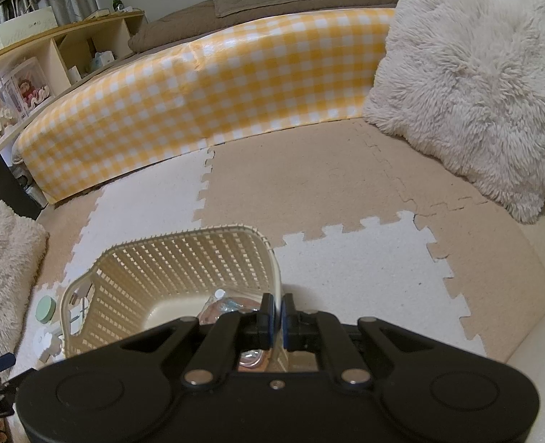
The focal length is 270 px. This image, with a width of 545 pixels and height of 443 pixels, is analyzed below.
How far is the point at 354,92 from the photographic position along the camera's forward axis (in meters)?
0.470

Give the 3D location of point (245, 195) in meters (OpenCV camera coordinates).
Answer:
(-0.040, -0.038, 0.396)

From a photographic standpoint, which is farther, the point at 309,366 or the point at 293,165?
the point at 293,165

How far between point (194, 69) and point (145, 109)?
0.127m

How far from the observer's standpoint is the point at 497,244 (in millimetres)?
237

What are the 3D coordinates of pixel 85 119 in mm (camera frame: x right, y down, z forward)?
(-391, -217, 431)

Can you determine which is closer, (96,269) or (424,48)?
(96,269)

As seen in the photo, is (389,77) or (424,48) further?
(389,77)

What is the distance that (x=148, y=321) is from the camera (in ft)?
0.898

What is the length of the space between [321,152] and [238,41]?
0.242 metres

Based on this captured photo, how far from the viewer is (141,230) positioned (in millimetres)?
402

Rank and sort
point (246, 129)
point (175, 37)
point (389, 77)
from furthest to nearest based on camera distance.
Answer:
point (175, 37), point (246, 129), point (389, 77)

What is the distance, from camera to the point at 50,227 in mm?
517

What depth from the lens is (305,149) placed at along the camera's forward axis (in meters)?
0.449

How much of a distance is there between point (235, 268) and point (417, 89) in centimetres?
35.1

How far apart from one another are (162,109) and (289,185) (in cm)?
29.0

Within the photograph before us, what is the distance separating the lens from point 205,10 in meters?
1.131

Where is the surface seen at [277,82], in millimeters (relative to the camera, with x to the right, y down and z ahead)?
(7, -252, 441)

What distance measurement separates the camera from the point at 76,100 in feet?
1.340

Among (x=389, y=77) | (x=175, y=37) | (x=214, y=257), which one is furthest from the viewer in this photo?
(x=175, y=37)

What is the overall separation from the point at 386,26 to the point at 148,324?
0.583 metres

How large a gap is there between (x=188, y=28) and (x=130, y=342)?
161.2 cm

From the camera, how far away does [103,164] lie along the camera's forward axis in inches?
20.82
